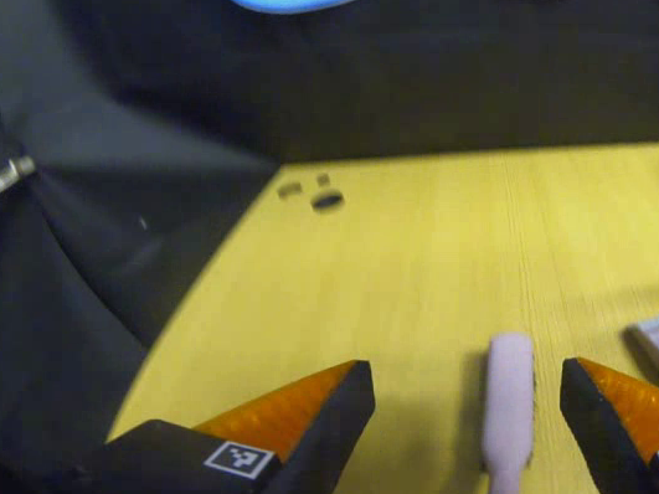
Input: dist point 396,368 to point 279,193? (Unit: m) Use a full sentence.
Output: The actual distance between point 396,368 and point 279,193 is close to 0.439 meters.
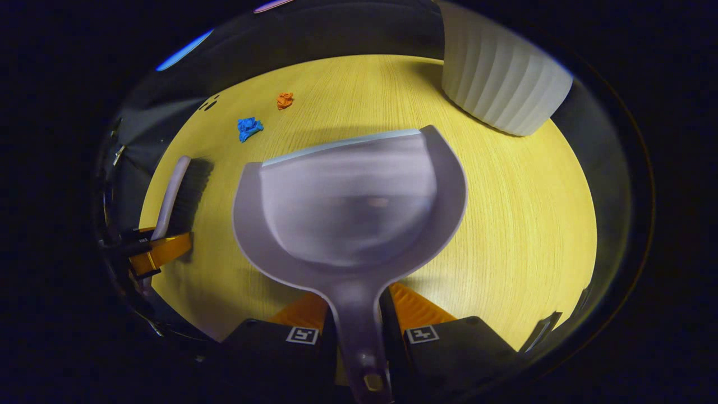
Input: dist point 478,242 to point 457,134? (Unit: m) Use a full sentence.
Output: The actual distance between point 478,242 and point 457,134 is close to 0.139 meters.
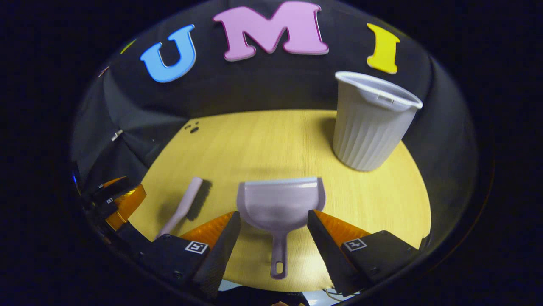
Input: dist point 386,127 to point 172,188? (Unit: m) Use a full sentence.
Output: The actual distance between point 386,127 and point 172,188 is close to 0.711 meters.
